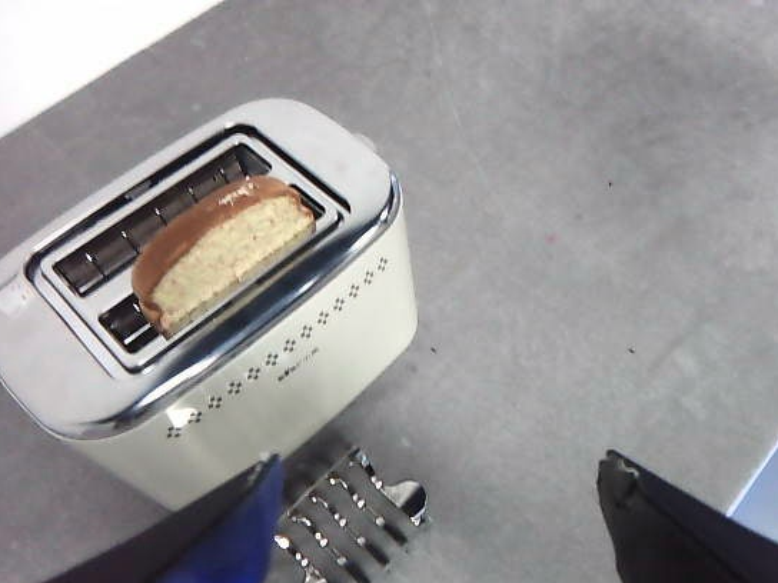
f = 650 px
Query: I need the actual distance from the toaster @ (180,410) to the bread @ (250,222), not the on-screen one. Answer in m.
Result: 0.112 metres
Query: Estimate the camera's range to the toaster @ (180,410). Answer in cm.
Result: 36.1 centimetres
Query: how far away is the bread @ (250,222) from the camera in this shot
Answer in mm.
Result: 345 millimetres
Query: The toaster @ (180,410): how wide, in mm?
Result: 243 millimetres
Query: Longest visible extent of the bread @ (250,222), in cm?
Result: 9.9 centimetres
